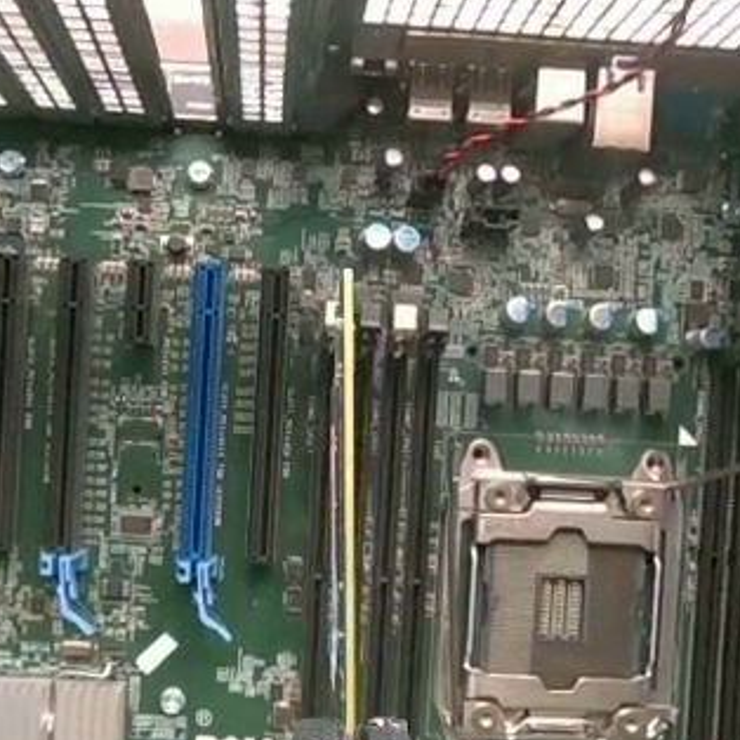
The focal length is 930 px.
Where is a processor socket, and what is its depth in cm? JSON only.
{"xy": [562, 564], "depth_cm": 29.2}
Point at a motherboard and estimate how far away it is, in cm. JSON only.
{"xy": [293, 361], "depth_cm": 29.1}
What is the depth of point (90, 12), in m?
0.209
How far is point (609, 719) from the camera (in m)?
0.292
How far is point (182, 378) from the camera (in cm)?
29.0
